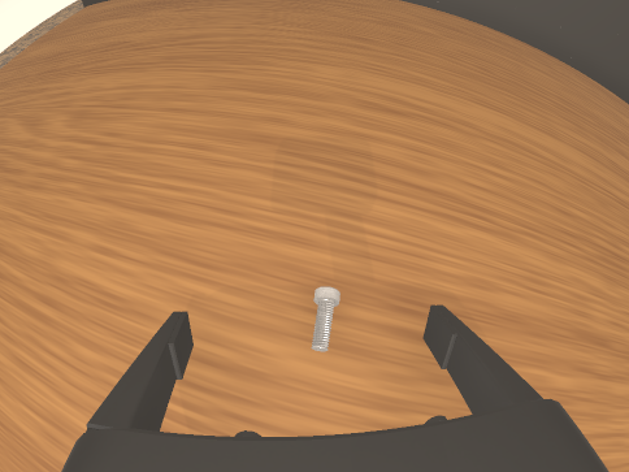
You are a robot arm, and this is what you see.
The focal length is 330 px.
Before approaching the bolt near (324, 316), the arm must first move 4 millimeters to the right and 2 millimeters up.
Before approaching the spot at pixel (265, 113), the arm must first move 18 millimeters to the left and 73 millimeters up.
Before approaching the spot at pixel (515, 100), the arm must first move 185 millimeters to the right and 109 millimeters up.
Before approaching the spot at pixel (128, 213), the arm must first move 84 millimeters to the left and 28 millimeters up.
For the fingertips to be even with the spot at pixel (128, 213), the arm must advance 52 millimeters.
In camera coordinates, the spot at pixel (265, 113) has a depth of 176 millimeters.
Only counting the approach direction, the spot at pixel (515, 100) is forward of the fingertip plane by 141 millimeters.
